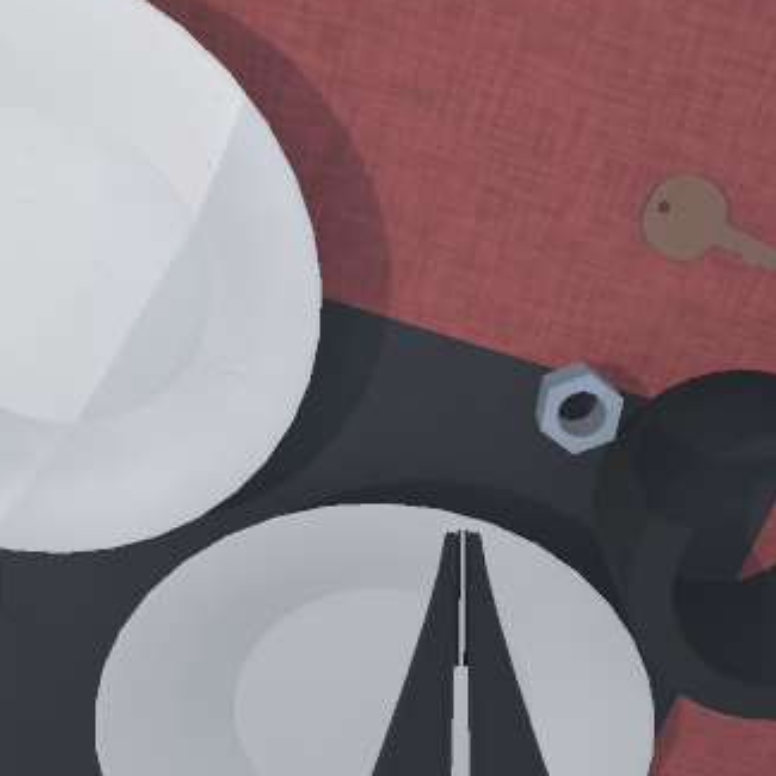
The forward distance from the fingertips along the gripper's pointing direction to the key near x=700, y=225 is 81 millimeters.
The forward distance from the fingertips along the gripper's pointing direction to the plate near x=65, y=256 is 77 millimeters.
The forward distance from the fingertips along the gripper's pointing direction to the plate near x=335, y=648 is 78 millimeters.
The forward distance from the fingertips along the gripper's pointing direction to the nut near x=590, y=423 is 77 millimeters.
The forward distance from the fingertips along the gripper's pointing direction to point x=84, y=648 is 80 millimeters.
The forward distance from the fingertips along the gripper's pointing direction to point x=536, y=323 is 84 millimeters.
